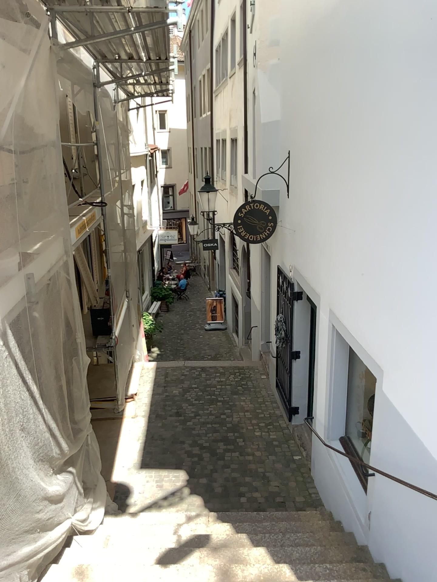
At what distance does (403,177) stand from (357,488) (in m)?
2.56

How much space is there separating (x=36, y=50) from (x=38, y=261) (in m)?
1.29

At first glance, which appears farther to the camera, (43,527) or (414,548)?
(43,527)

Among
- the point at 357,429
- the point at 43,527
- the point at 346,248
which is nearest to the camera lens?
the point at 43,527

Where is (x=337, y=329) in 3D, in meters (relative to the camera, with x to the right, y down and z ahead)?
(1.09, 0.38, 4.52)

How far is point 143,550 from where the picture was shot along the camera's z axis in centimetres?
376

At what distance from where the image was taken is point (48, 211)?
350cm

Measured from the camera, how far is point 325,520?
464 centimetres

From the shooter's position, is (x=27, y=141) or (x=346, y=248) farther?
(x=346, y=248)

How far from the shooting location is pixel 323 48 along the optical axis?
14.3ft

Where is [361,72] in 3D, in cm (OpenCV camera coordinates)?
(102, -155, 345)

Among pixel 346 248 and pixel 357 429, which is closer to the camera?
pixel 346 248

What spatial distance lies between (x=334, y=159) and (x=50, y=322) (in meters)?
2.70

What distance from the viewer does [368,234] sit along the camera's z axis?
3.46m

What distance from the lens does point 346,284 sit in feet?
13.2

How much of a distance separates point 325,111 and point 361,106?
945mm

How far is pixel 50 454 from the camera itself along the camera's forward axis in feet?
10.6

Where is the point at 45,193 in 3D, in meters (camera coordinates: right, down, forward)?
(-1.23, -0.68, 3.44)

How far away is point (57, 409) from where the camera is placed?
3445mm

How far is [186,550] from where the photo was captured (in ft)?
12.4

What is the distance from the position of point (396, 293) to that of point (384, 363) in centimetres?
52

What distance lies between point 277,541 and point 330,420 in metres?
1.31

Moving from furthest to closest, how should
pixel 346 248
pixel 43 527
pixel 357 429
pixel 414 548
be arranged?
1. pixel 357 429
2. pixel 346 248
3. pixel 43 527
4. pixel 414 548
